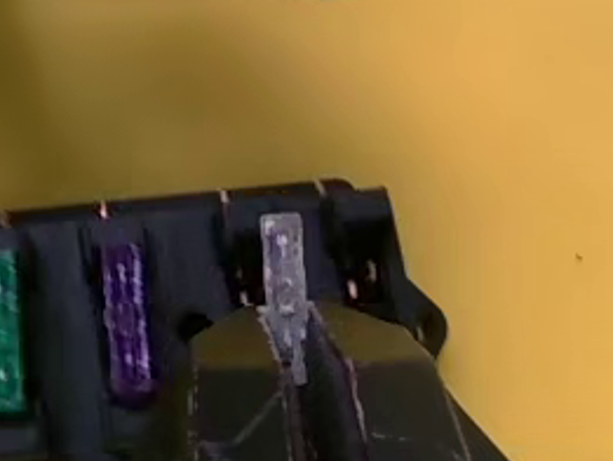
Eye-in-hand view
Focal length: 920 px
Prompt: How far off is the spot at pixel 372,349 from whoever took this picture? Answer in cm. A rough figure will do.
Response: 8 centimetres

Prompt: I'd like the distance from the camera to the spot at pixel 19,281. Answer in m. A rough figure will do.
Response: 0.12 metres

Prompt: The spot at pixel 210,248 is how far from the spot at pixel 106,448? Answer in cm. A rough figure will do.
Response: 3 centimetres

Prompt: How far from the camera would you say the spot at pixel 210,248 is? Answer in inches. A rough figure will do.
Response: 5 inches

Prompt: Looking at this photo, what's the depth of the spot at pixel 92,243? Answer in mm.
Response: 126 millimetres

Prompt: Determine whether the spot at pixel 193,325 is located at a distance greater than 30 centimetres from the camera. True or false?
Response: False

